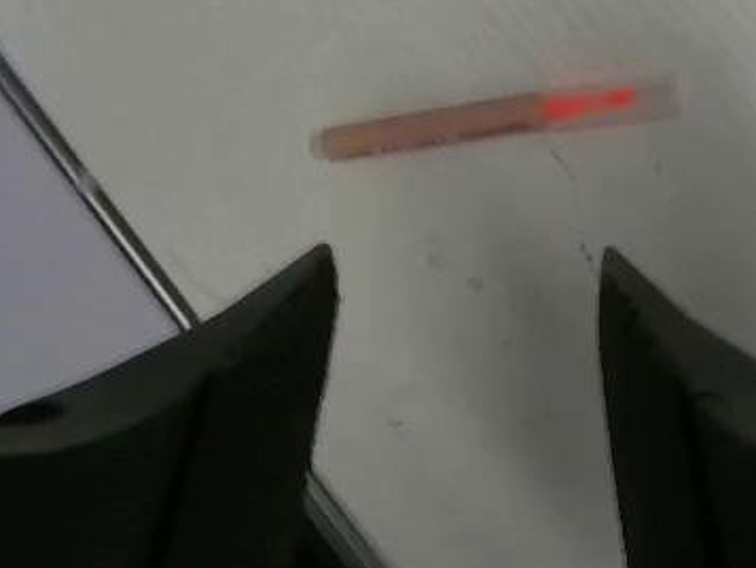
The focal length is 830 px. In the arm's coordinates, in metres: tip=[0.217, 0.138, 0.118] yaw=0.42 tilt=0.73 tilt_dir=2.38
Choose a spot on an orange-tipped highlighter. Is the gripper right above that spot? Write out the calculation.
Orange-tipped highlighter: at (638, 100)
Spot straight below the gripper: (596, 151)
Offset right in the picture ≈ 0.013 m
Offset up in the picture ≈ 0.016 m
Picture right, in the arm's axes = (cos(yaw), sin(yaw)) = (cos(0.42), sin(0.42)) = (0.913, 0.408)
Picture up, in the arm's axes = (-sin(yaw), cos(yaw)) = (-0.408, 0.913)
Move = offset right * picture right + offset up * picture up = 0.013 * (0.913, 0.408) + 0.016 * (-0.408, 0.913) = (0.005, 0.020) m
Target = tip + move = (0.217, 0.138) + (0.005, 0.020) = (0.222, 0.158) m
Distance to move = sqrt(0.005^2 + 0.020^2) = 0.021 m
Lined up (within 0.02 m)? 0.021 >= 0.02, so no
